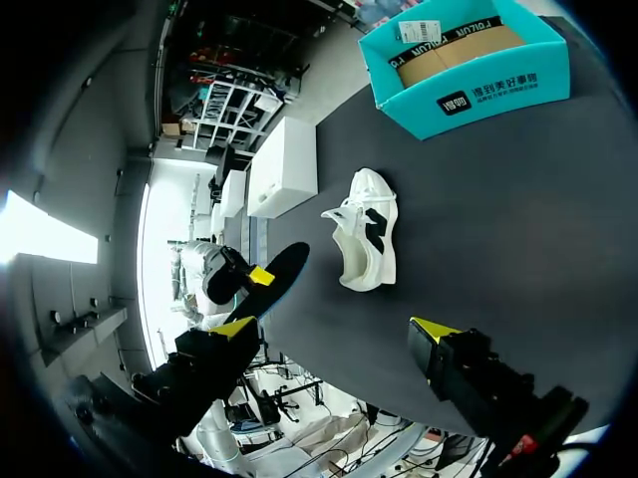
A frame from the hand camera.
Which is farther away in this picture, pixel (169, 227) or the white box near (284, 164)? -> pixel (169, 227)
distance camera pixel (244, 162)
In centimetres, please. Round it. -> 376
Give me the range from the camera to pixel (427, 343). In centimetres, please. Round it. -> 8
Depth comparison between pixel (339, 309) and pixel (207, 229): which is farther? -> pixel (207, 229)
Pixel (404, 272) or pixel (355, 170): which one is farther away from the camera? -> pixel (355, 170)
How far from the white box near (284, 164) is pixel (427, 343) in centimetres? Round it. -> 66
